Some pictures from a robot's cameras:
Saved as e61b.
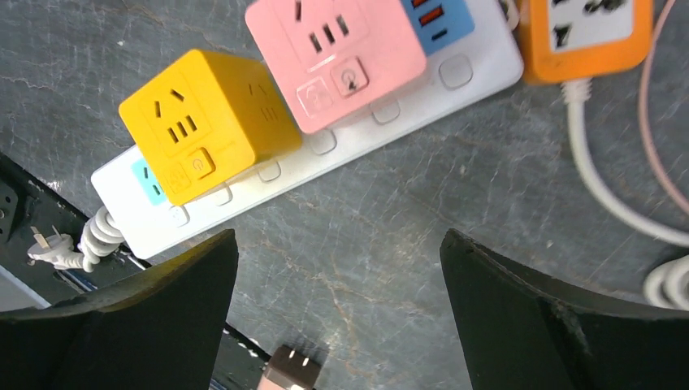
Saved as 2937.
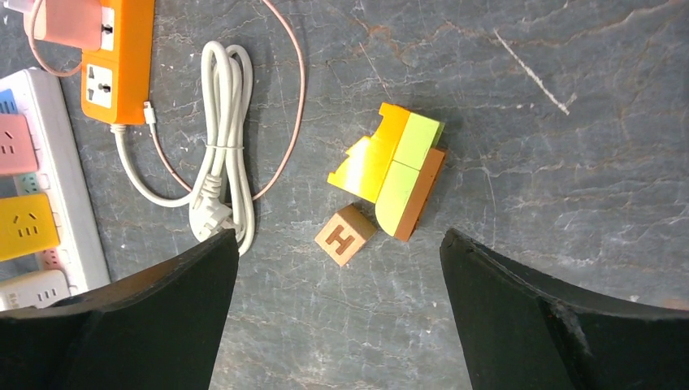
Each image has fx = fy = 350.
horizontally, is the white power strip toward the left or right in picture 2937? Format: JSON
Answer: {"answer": "left"}
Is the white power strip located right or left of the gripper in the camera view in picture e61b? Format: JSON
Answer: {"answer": "right"}
